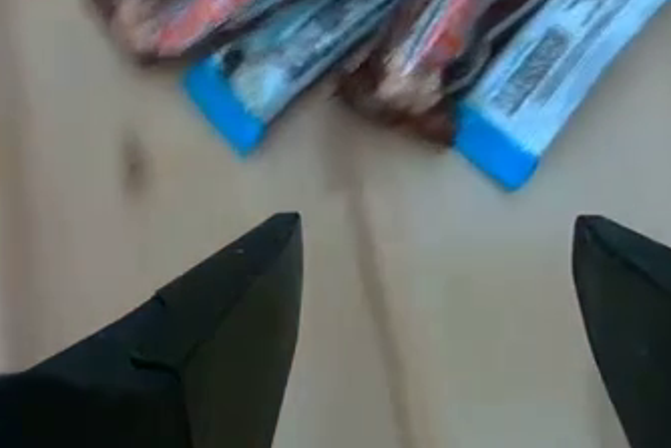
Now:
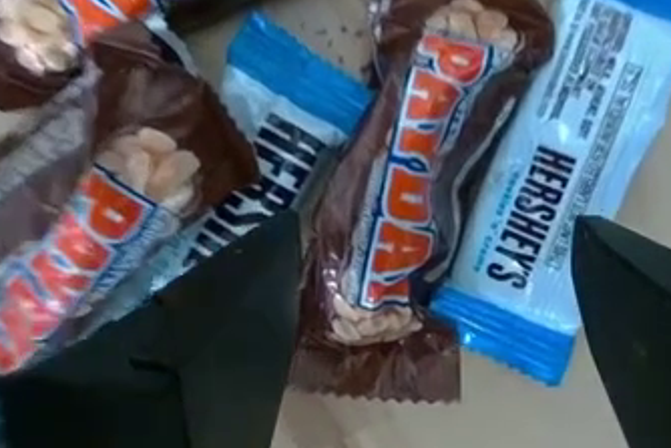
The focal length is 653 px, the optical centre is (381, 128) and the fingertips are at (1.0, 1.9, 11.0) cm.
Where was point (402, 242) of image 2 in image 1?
[446, 35]
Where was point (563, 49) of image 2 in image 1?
out of view
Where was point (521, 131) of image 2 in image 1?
[543, 14]
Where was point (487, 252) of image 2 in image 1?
[494, 88]
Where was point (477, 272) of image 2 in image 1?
[483, 99]
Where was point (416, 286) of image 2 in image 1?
[445, 75]
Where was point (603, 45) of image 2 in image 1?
out of view
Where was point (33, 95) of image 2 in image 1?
out of view
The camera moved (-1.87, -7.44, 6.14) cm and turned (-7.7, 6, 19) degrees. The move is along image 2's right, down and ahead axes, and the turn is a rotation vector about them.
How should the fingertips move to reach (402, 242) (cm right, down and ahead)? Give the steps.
Match in image 1: (446, 35)
Lens distortion: small
Corrected for the turn = (446, 35) rotated by (7.7, -6, -19) degrees = (330, -60)
Shift in y = -60 − 242 = -302 px
Pixels from centre = -60 − 128 = -188 px
Depth = (focal length × move down − pixels from centre × move ahead) ÷ shift = (653 × (-7.44) − (-188) × 6.14) ÷ (-302) = (-4858.32 − (-1154.32)) ÷ (-302) = -3704 ÷ (-302) = 12.3 cm
Right of the camera = (x − centre x) × depth ÷ focal length = (402 − 381) × 12.3 ÷ 653 = 0.4 cm
Down from the camera = (y − centre y) × depth ÷ focal length = (242 − 128) × 12.3 ÷ 653 = 2.1 cm
From the fingertips = (right, down, depth) − fingertips = (0.4, 2.1, 12.3) − (1.0, 1.9, 11.0) = (-0.6, 0.2, 1.3) cm
Is that point where the fingertips would close? maybe
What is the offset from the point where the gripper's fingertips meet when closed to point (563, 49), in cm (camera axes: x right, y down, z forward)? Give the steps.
Match in image 1: out of view, so can't triangulate
Depth by eye ≈ 13.8 cm
Right of the camera = (x − centre x) × depth ÷ focal length = (563 − 381) × 13.8 ÷ 653 = 3.8 cm
Down from the camera = (y − centre y) × depth ÷ focal length = (49 − 128) × 13.8 ÷ 653 = -1.7 cm
From the fingertips = (right, down, depth) − fingertips = (3.8, -1.7, 13.8) − (1.0, 1.9, 11.0) = (2.8, -3.6, 2.8) cm
Is that point where the fingertips would close? no
